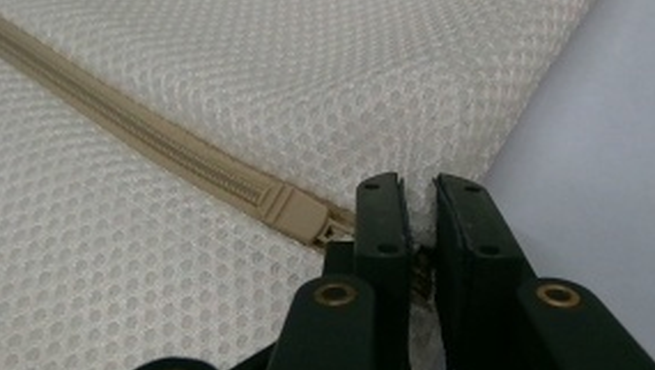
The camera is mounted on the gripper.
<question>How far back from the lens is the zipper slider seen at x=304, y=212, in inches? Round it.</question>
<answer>The depth is 5 in.</answer>
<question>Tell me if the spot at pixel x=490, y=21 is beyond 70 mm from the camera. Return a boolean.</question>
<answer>true</answer>
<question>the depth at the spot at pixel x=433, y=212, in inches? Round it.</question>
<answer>Somewhere near 4 in.</answer>
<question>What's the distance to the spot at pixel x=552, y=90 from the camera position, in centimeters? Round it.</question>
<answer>Looks like 16 cm.</answer>
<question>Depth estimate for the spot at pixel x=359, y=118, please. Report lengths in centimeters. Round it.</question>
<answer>13 cm.</answer>
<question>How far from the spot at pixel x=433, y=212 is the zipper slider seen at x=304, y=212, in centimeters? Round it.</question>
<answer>They're about 3 cm apart.</answer>
